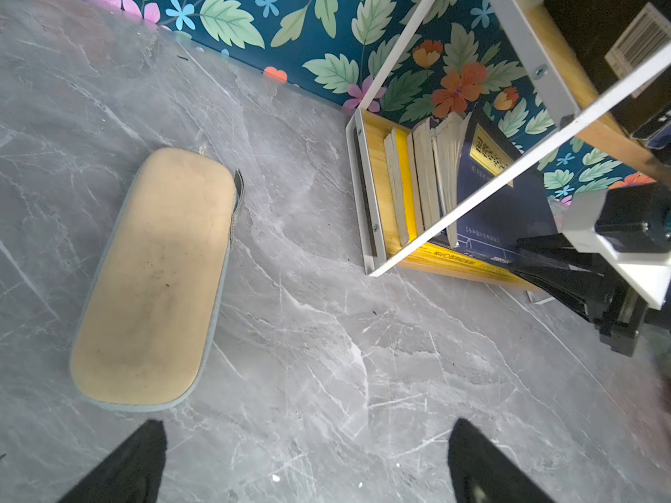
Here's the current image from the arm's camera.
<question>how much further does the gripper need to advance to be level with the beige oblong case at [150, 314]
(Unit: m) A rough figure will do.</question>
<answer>0.09 m</answer>
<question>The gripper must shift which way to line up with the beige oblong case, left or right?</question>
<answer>left</answer>
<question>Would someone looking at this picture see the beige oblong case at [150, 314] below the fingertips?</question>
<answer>no</answer>
